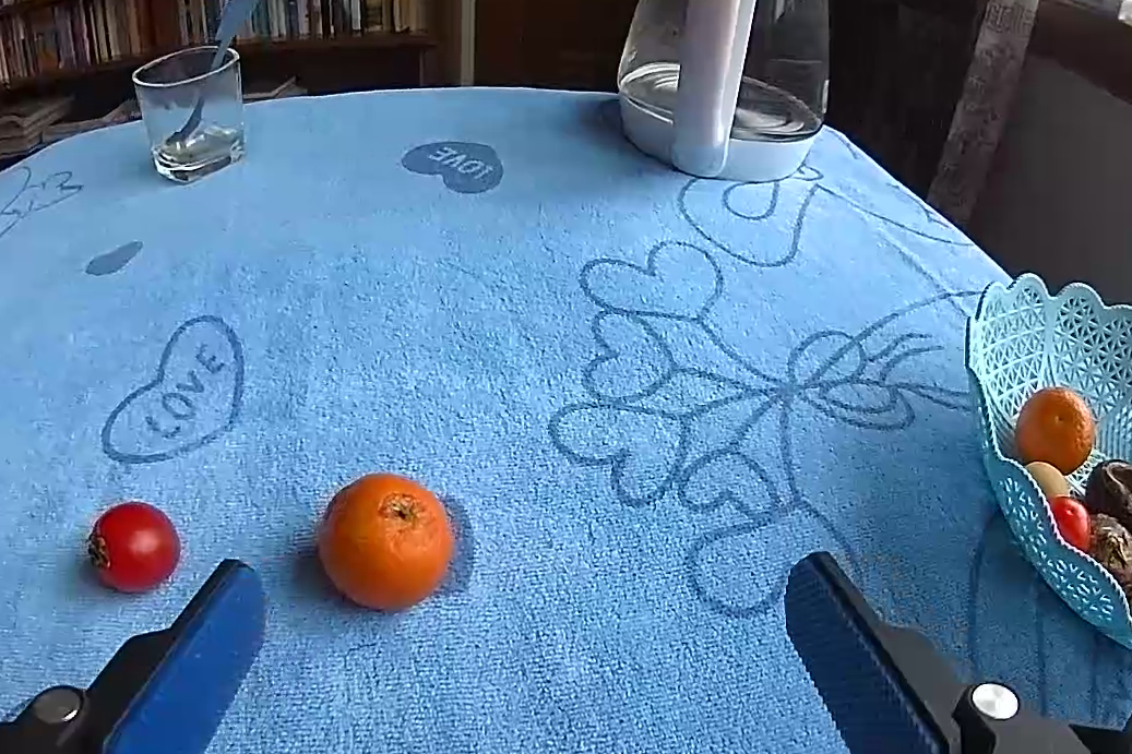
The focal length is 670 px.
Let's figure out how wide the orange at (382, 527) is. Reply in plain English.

The physical width of the orange at (382, 527) comes out to 0.037 meters.

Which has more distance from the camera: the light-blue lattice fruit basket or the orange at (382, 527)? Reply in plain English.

Between the orange at (382, 527) and the light-blue lattice fruit basket, the greater distance from the camera belongs to the light-blue lattice fruit basket.

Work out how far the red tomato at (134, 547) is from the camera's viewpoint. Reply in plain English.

The red tomato at (134, 547) sits 0.170 meters from the camera.

